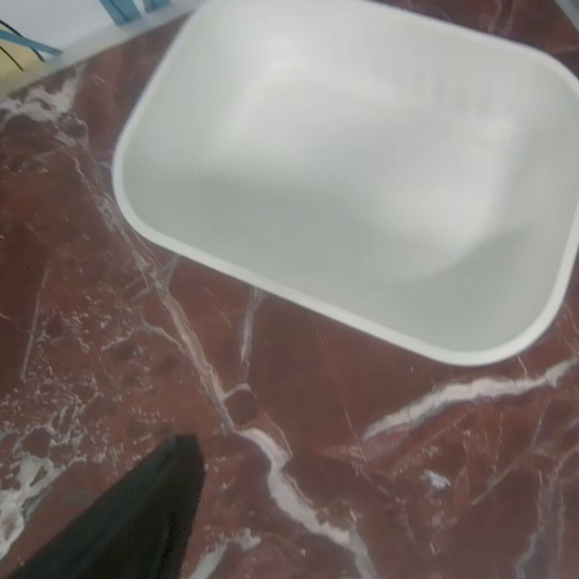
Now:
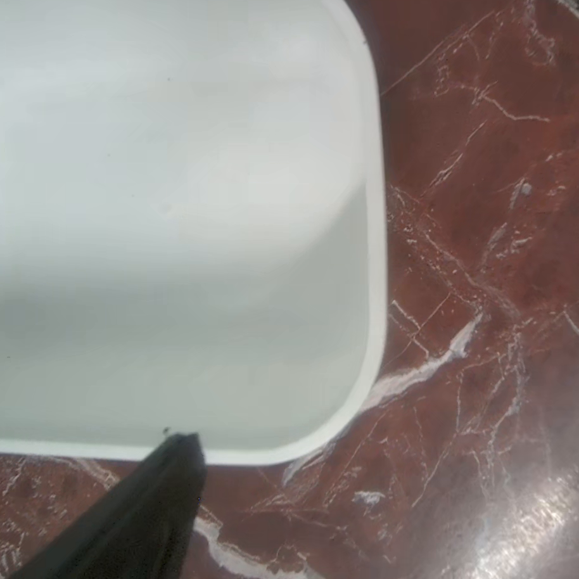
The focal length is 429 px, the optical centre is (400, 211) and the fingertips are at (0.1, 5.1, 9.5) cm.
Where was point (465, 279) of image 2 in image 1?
[572, 326]
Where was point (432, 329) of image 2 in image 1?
[534, 354]
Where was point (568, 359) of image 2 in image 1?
out of view
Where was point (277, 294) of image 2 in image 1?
[421, 280]
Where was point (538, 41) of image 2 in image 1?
out of view
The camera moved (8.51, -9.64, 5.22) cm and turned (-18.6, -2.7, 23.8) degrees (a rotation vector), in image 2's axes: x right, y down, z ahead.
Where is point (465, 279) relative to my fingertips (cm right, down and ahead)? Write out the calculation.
Same point in image 1: (572, 326)
Lens distortion: small
Corrected for the turn = (572, 326) rotated by (18.6, 2.7, -23.8) degrees = (598, 105)
Disparity in y = 105 - 279 = -174 px
Pixels from centre = 105 - 211 = -106 px
Depth = (focal length * move down - pixels from centre * move ahead) / disparity = (429 * (-9.64) - (-106) * 5.22) / (-174) = (-4135.56 - (-553.32)) / (-174) = -3582.24 / (-174) = 20.6 cm
Right of the camera: about 3.2 cm
Down from the camera: about 3.0 cm
Offset = (right, down, depth) - fingertips = (3.2, 3.0, 20.6) - (0.1, 5.1, 9.5) = (3.1, -2.1, 11.1) cm
Would the fingertips close on that exact spot? no
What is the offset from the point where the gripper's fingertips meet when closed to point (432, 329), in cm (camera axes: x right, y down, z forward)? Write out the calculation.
Same point in image 1: (534, 354)
Lens distortion: small
Corrected for the turn = (534, 354) rotated by (18.6, 2.7, -23.8) degrees = (569, 146)
Disparity in y = 146 - 329 = -183 px
Pixels from centre = 146 - 211 = -65 px
Depth = (focal length * move down - pixels from centre * move ahead) / disparity = (429 * (-9.64) - (-65) * 5.22) / (-183) = (-4135.56 - (-339.3)) / (-183) = -3796.26 / (-183) = 20.7 cm
Right of the camera: about 1.6 cm
Down from the camera: about 5.3 cm
Offset = (right, down, depth) - fingertips = (1.6, 5.3, 20.7) - (0.1, 5.1, 9.5) = (1.5, 0.2, 11.2) cm
Would the fingertips close on that exact spot? no
